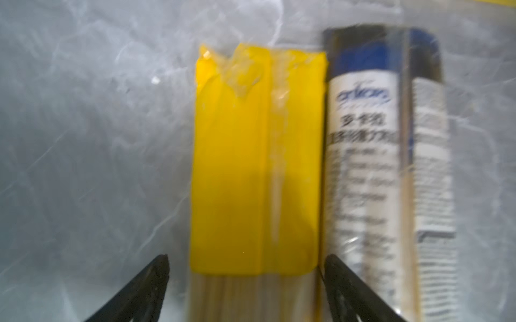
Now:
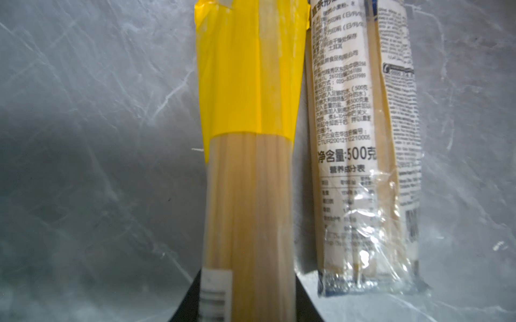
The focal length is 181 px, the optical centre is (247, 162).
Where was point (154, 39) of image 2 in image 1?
[146, 157]
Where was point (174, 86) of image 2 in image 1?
[164, 215]
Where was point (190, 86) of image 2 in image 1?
[182, 215]
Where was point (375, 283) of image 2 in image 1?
out of view
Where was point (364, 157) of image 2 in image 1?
out of view
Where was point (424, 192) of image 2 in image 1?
out of view
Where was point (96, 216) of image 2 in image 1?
out of view
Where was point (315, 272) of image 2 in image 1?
out of view
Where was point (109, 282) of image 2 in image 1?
out of view
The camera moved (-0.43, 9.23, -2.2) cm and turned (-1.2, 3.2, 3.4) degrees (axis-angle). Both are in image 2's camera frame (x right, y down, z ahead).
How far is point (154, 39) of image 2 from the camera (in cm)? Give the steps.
In image 1: (146, 157)
Lens distortion: small, but non-square pixels can throw off triangulation
Depth by eye ~ 14.6 cm
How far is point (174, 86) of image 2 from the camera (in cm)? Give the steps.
In image 1: (164, 215)
Lens distortion: small
Corrected for the turn = (164, 215) rotated by (1.2, -3.2, -3.4) degrees = (155, 218)
Disparity in y = 218 - 86 = 132 px
Pixels from centre = 218 - 162 = 56 px
Depth = (focal length * move down - pixels from centre * move ahead) / disparity = (181 * 9.23 - 56 * (-2.2)) / 132 = (1670.63 - (-123.2)) / 132 = 1793.83 / 132 = 13.6 cm
